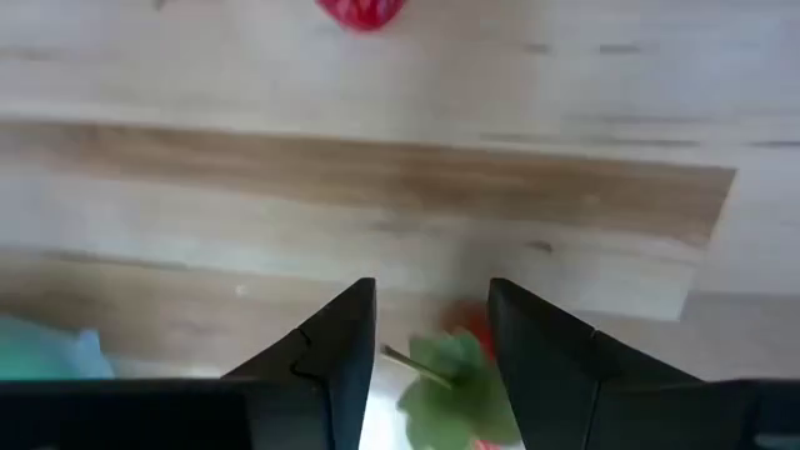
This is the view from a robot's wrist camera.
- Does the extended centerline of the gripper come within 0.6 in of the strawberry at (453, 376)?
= nope
